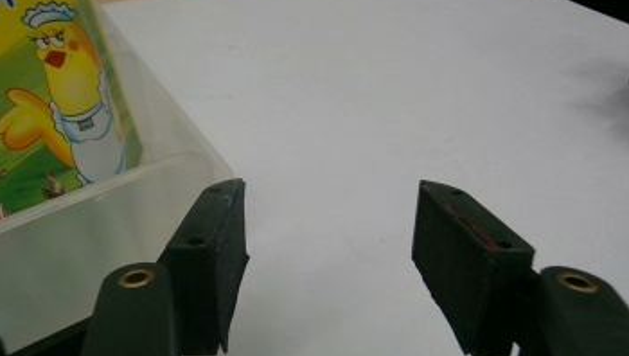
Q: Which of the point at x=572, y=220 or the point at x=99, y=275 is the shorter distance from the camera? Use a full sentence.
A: When the point at x=572, y=220 and the point at x=99, y=275 are compared by distance to the camera, the closer is the point at x=99, y=275.
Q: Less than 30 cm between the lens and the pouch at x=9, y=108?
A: Yes
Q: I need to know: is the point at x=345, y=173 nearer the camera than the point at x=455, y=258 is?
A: No
